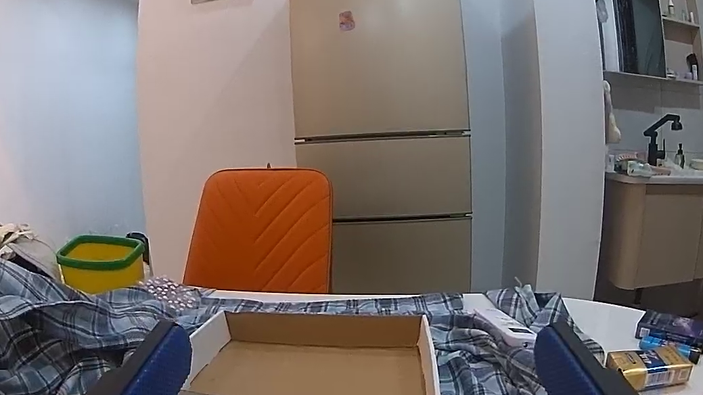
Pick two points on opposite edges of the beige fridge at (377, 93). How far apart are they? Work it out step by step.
True size: about 51.2 cm
Endpoints: (294, 97), (466, 89)
Size in pixels = sqrt((466 - 294)^2 + (97 - 89)^2) = 172 px
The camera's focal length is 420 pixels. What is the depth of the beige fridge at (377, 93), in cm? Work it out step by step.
Depth = focal length * true size / size in pixels = 420 * 51.2 / 172 = 125.0 cm
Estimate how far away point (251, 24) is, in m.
1.675
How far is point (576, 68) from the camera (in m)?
1.186
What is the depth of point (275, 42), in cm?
168.2
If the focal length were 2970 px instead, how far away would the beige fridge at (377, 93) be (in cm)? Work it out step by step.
Depth = focal length * true size / size in pixels = 2970 * 51.2 / 172 = 884.1 cm
